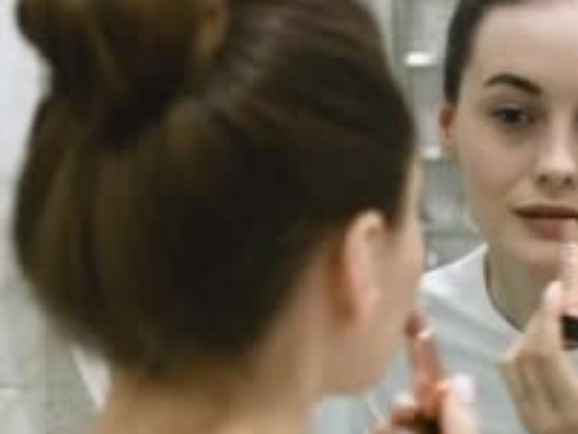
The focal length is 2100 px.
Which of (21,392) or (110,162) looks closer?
(110,162)

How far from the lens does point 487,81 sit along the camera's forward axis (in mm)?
1362

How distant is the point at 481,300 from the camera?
1377mm

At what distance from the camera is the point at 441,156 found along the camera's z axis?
138 centimetres

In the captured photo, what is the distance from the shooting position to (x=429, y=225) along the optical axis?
1.39 m

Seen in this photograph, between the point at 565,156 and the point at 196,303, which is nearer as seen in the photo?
the point at 196,303

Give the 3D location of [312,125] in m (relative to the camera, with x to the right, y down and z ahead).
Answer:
(0.01, -0.04, 0.82)

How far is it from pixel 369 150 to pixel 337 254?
1.8 inches

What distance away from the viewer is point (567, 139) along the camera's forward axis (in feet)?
4.39

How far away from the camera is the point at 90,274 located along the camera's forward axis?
83 cm

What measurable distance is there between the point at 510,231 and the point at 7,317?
0.40 m

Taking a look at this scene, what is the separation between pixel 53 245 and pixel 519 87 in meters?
0.58

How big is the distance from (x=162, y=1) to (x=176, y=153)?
0.06 meters

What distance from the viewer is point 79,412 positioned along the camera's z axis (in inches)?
60.2

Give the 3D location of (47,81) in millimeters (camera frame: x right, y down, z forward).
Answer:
(-98, -55, 855)

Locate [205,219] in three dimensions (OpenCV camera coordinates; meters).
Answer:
(-0.03, 0.00, 0.81)

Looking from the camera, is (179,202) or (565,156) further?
(565,156)

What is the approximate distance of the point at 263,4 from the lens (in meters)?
0.83

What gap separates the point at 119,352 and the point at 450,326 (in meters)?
0.57

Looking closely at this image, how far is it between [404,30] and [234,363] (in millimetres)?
570

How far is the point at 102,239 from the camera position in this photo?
820 mm
